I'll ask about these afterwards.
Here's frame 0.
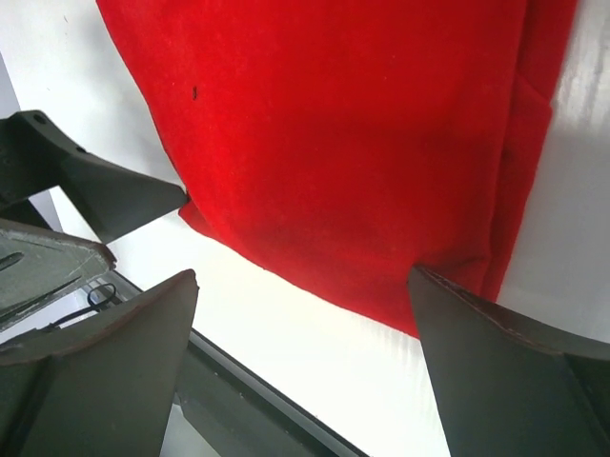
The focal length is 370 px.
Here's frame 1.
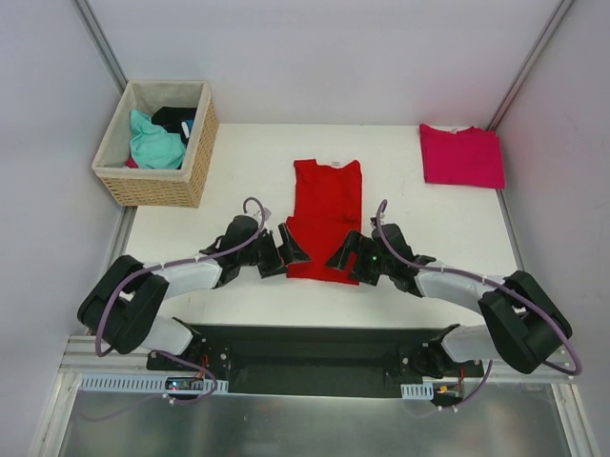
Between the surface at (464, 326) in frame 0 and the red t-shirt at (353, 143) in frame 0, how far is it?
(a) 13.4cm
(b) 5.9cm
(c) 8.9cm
c
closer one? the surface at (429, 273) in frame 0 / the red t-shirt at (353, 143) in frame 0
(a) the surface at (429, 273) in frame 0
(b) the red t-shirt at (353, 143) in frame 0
a
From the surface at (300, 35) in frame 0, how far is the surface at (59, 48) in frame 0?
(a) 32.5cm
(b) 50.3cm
a
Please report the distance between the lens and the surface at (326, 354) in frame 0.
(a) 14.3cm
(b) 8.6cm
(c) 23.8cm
c
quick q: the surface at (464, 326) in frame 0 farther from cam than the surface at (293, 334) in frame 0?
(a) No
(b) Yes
a
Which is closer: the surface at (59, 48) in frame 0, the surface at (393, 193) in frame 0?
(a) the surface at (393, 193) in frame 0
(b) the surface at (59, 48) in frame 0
a
